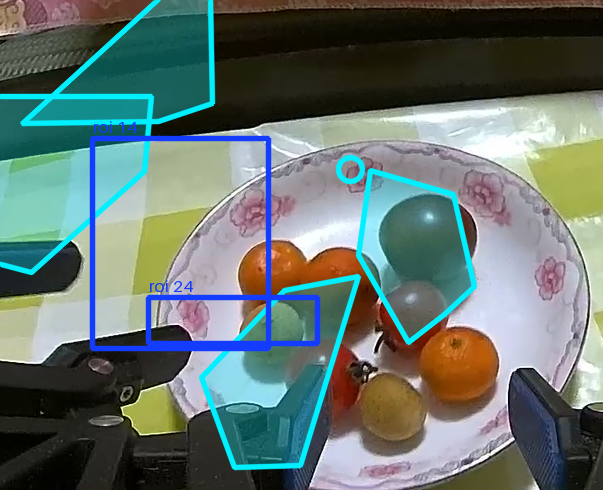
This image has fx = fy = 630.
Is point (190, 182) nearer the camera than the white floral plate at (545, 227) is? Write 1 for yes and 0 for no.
0
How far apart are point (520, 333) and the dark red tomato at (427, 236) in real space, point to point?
2.2 inches.
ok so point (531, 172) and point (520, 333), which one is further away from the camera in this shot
Point (531, 172).
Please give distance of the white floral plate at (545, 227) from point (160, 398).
7.4 inches.
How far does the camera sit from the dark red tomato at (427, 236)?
10.2 inches.
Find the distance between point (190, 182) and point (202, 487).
11.7 inches.
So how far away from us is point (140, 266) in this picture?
13.1 inches.
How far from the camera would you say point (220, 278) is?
11.5 inches.
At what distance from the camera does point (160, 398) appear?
10.8 inches.
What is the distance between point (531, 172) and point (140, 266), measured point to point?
8.6 inches.
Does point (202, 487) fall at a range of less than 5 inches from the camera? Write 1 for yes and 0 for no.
1
